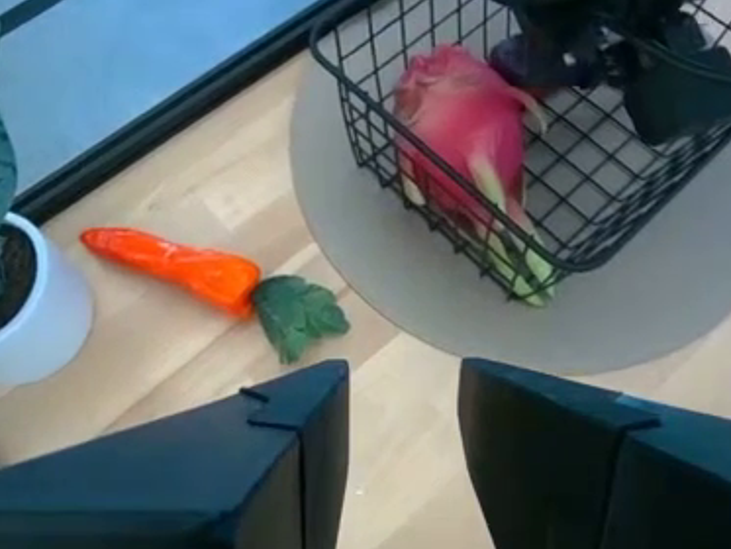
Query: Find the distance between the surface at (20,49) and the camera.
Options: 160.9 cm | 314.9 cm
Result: 160.9 cm
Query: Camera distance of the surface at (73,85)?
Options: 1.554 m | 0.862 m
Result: 1.554 m
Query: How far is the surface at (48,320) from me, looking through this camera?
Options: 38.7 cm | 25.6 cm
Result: 38.7 cm
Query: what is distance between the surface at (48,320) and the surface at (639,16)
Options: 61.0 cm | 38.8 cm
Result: 38.8 cm
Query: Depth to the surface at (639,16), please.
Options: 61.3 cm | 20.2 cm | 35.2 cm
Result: 35.2 cm
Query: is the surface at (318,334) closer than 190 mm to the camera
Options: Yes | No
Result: No
